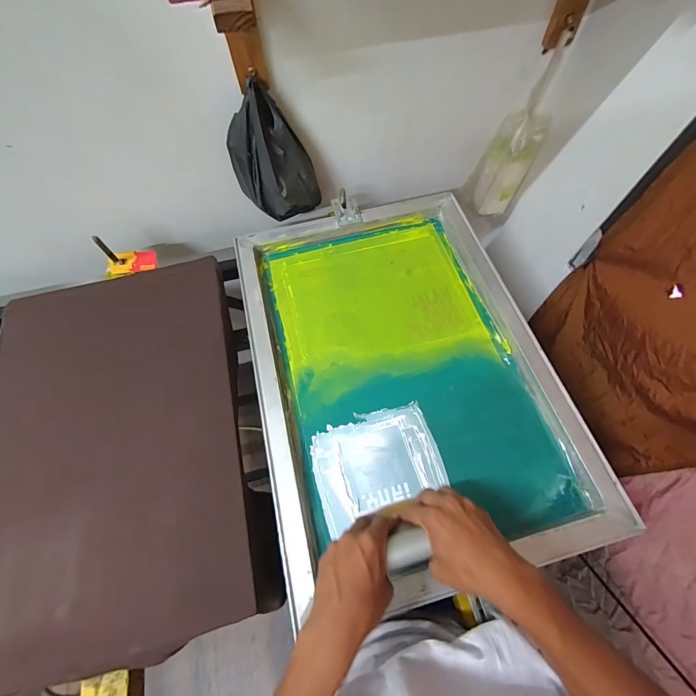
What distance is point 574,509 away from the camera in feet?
1.604

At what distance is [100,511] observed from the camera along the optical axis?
52.8 centimetres

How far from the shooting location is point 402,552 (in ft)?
1.211

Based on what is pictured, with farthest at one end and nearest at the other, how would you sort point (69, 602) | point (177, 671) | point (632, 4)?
point (177, 671), point (632, 4), point (69, 602)

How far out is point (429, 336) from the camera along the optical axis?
618 millimetres

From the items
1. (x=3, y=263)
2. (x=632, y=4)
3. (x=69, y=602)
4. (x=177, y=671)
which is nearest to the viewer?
(x=69, y=602)

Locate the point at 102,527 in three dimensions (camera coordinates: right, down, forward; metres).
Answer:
(-0.365, 0.266, 0.518)

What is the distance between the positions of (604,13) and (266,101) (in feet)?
1.958

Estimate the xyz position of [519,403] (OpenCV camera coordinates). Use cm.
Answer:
(27.5, 8.9, 55.9)

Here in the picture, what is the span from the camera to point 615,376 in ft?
2.187

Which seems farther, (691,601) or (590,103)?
(590,103)

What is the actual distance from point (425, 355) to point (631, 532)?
1.185 ft

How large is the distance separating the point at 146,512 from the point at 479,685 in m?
0.485

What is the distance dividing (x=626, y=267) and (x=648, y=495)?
1.258 ft

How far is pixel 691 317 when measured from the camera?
0.508 metres

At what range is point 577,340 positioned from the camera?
758 mm

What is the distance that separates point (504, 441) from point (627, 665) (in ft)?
0.915

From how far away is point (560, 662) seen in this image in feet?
0.944

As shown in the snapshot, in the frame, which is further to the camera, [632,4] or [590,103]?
[590,103]

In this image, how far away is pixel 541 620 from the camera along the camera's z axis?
0.978ft

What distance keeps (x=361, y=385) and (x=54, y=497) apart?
0.503 metres

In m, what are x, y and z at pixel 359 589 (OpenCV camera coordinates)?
(0.011, 0.226, 0.326)

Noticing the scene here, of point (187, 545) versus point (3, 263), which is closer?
point (187, 545)
